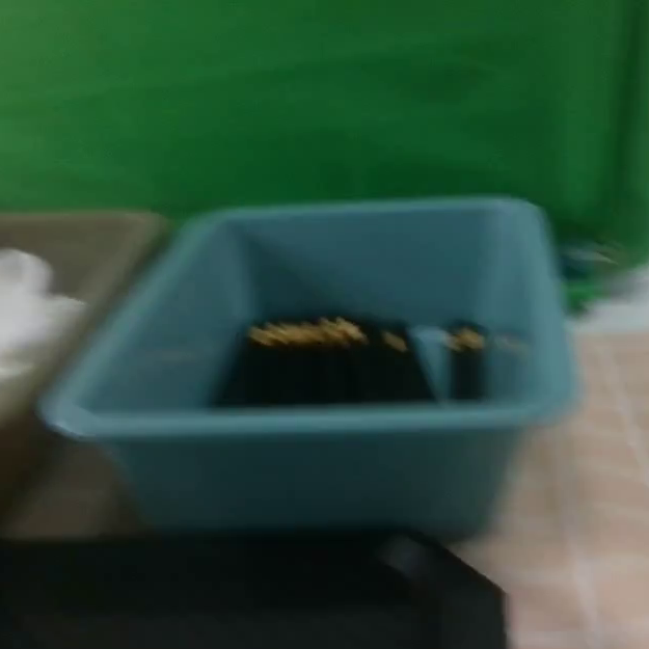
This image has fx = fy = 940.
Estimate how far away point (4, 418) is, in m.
0.416
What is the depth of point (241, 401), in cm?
56.0
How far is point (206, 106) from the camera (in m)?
0.663
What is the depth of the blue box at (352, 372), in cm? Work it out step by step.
Real size ≈ 23.4 cm
Opposite edges: (58, 384), (575, 364)
Size in pixels = √((575 - 58)² + (384 - 364)²) = 517 px
Distance = focal length × real size / size in pixels = 940 × 23.4 / 517 = 42.5 cm
